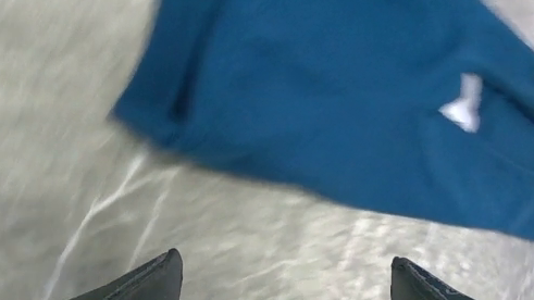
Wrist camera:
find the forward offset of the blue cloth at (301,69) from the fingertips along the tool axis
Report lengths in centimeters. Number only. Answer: 15
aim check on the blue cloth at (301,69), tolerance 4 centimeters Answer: Yep.
